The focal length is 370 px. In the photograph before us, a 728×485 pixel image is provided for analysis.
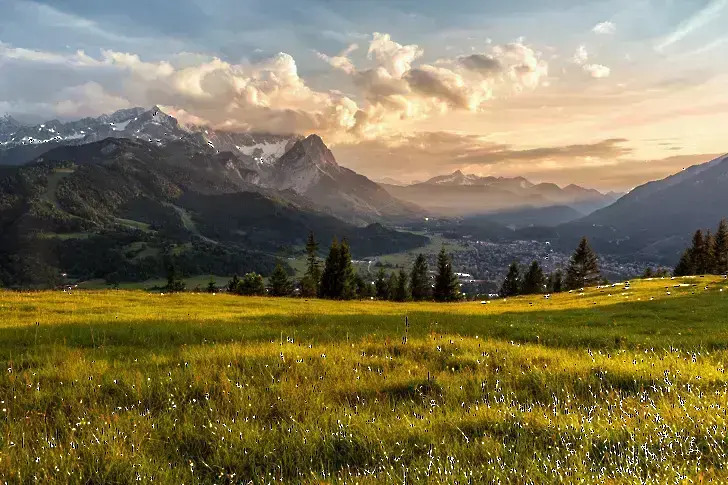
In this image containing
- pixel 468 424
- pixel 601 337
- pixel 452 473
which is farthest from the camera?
pixel 601 337

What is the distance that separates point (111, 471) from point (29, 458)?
3.41ft

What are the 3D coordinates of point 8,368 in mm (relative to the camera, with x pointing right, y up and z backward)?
(-6988, -2477, -7320)

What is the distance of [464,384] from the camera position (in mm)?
6531

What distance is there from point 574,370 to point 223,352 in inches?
289

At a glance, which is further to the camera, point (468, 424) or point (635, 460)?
point (468, 424)

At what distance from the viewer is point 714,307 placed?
2339cm

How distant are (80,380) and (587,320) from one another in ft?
70.8

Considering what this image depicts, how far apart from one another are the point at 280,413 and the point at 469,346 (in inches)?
219

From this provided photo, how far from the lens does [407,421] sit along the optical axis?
498cm

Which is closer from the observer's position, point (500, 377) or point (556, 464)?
point (556, 464)

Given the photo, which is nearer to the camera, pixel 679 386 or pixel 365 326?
pixel 679 386

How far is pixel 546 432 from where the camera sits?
4.62 m

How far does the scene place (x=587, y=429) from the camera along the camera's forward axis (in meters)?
4.56

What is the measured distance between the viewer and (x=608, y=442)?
4.23 m

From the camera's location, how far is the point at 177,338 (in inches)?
450

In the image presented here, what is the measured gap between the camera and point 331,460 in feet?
14.3

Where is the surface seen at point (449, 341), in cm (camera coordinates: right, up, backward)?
(231, -267, -1005)

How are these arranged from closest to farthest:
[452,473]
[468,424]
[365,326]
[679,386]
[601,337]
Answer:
1. [452,473]
2. [468,424]
3. [679,386]
4. [601,337]
5. [365,326]

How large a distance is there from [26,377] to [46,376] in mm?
306

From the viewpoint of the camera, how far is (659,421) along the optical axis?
4664mm

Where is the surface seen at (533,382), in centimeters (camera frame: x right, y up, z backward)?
(301, -249, -662)

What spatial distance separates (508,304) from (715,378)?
33.3m
